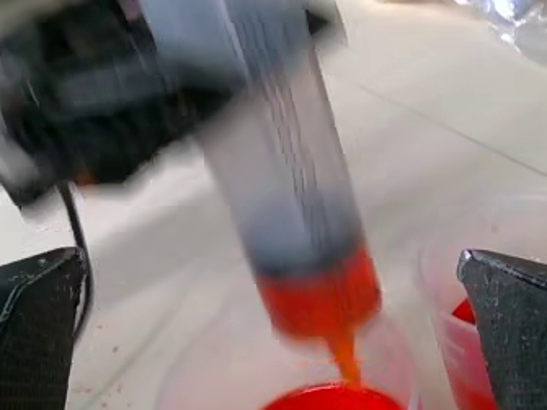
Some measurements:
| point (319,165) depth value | 0.168m |
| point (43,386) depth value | 0.077m |
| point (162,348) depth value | 0.394m |
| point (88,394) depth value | 0.383m |
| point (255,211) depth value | 0.173m |
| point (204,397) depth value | 0.248m |
